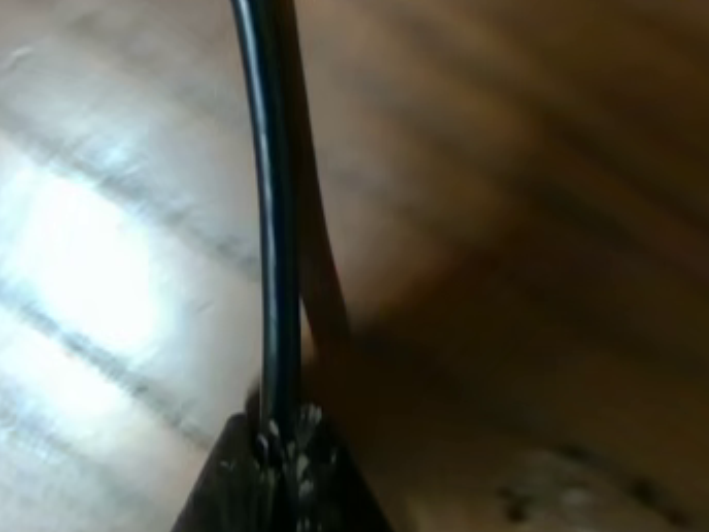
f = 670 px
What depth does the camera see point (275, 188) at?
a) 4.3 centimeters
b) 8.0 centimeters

b

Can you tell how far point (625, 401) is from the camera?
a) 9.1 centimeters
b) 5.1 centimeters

a

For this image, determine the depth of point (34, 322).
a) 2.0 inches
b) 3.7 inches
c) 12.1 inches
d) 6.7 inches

b

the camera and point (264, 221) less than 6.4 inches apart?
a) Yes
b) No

a

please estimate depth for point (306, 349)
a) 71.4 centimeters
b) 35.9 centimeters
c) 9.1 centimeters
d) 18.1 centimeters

c

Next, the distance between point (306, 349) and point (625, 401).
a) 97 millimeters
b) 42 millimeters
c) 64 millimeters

b

